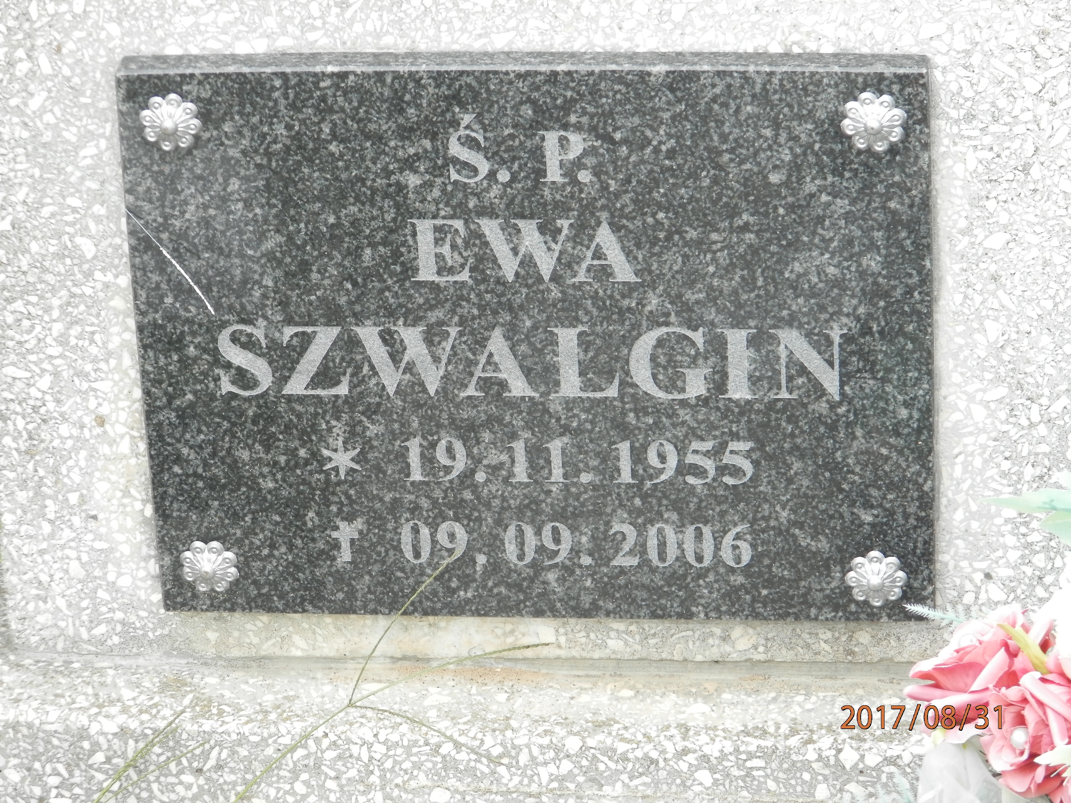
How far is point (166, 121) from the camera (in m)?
2.338
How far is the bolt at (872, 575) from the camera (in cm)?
240.6
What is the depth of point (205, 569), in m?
2.442
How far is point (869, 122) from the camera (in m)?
2.296
